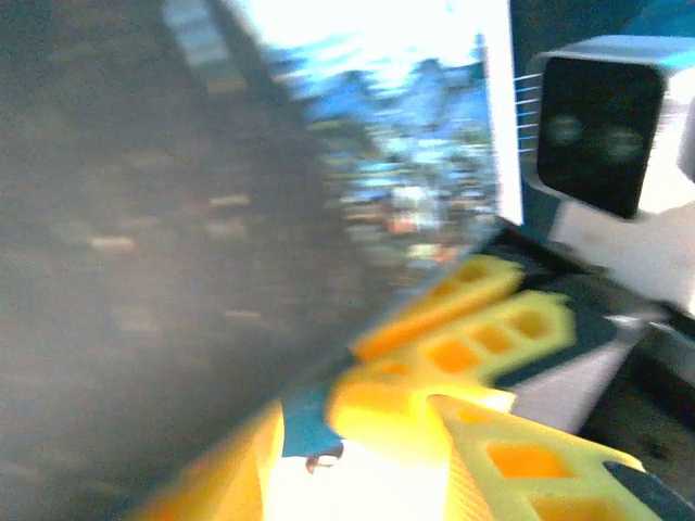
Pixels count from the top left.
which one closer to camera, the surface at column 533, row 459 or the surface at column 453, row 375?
surface at column 533, row 459
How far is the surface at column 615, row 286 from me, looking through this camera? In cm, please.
12.8
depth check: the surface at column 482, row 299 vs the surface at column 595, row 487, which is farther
surface at column 482, row 299
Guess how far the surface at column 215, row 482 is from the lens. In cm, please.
5.7
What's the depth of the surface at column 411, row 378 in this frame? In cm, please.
9.6
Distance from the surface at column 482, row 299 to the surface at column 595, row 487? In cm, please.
6.9
